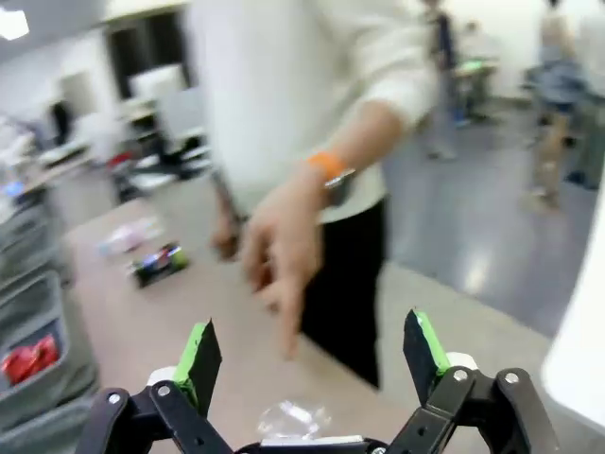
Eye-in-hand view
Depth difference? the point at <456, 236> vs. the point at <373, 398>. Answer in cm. 169
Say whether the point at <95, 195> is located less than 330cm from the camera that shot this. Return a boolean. False
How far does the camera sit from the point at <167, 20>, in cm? 500
